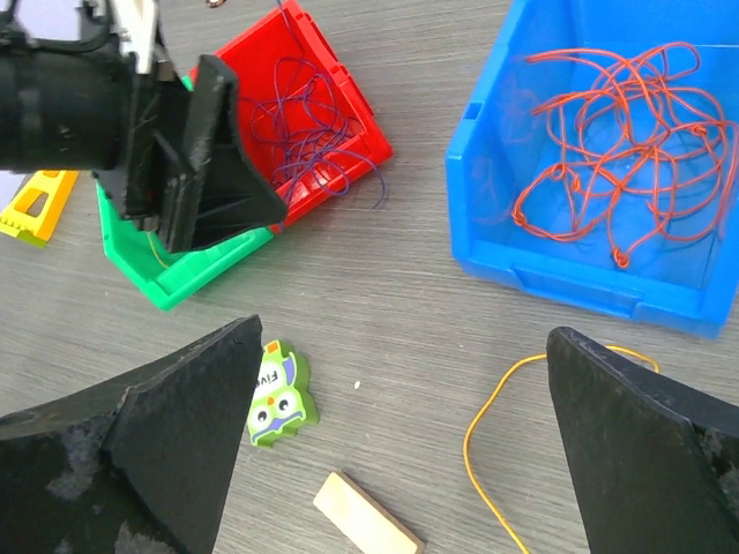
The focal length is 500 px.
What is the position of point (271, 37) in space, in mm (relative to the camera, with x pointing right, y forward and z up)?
(-89, 470, 222)

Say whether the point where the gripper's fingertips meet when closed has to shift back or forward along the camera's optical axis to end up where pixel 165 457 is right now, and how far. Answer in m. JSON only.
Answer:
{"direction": "back", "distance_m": 0.052}

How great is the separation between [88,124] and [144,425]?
19.1cm

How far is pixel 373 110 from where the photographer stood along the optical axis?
468 mm

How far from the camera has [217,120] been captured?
0.235m

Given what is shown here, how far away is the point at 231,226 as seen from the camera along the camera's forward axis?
30.0 cm

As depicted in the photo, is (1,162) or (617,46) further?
(617,46)

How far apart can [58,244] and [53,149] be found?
1.439 feet

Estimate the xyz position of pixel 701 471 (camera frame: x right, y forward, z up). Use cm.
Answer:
(4.8, 6.7, -2.8)

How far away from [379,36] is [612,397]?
49.0 centimetres

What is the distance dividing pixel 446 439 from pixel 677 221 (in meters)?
0.207

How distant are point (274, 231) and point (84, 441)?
35.9 centimetres

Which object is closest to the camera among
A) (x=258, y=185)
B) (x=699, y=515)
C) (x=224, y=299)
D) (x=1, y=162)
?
(x=699, y=515)

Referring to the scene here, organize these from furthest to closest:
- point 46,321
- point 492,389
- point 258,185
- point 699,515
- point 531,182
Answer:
point 46,321 → point 531,182 → point 492,389 → point 258,185 → point 699,515

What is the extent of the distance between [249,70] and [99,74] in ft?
0.909

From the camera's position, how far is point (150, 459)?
0.300 ft

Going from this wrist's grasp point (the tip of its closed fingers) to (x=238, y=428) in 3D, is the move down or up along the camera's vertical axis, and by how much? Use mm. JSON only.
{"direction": "down", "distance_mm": 23}

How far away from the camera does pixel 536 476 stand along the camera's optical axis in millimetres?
290

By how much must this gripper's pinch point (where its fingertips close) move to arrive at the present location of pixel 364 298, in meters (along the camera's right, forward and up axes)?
(-0.013, 0.243, 0.001)

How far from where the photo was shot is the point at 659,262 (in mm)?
301

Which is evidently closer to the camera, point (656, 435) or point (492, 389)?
point (656, 435)

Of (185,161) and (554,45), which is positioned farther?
(554,45)

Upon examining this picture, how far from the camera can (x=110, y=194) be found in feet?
0.882

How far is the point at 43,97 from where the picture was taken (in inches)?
8.56

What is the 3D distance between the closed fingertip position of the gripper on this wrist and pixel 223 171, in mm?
168

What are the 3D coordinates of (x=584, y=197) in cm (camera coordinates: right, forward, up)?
(15.1, 33.8, 5.6)

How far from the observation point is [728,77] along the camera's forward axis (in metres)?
0.323
